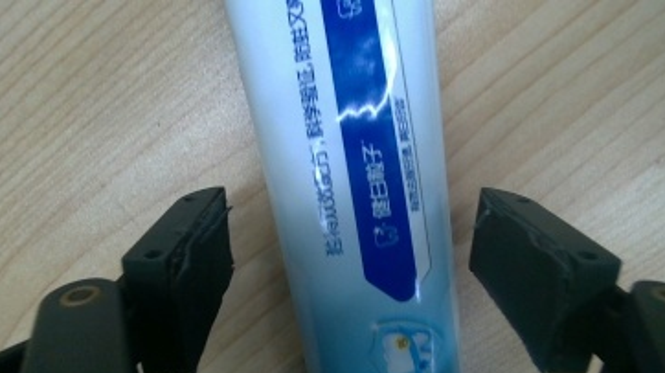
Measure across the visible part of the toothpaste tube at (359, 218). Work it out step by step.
True span: about 3.6 cm
Opposite edges: (278, 225), (446, 211)
Span in pixels = sqrt((446 - 278)^2 + (225 - 211)^2) = 169 px
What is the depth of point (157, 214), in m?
0.112
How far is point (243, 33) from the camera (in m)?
0.081
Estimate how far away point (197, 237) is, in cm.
7.9
